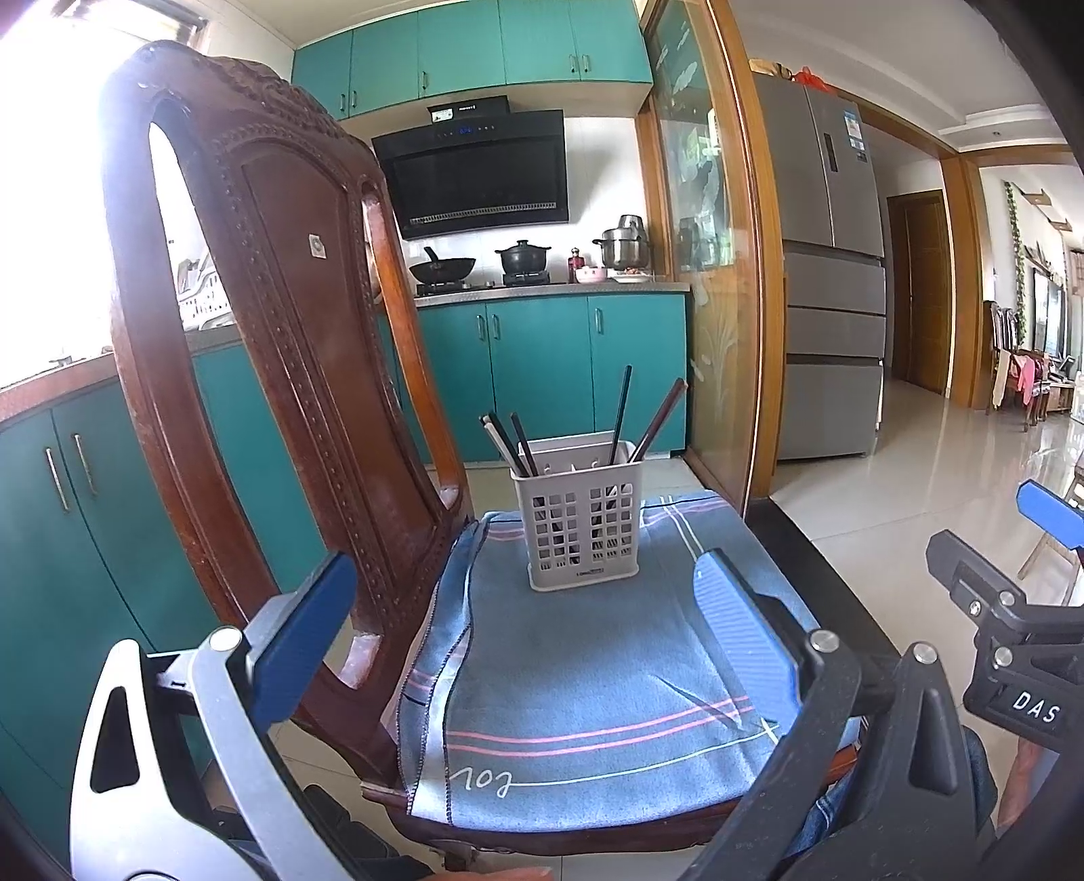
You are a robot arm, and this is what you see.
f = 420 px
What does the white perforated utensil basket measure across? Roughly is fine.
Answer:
5 inches
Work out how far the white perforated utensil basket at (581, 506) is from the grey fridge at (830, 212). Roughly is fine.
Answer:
72 inches
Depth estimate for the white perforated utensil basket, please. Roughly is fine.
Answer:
17 inches
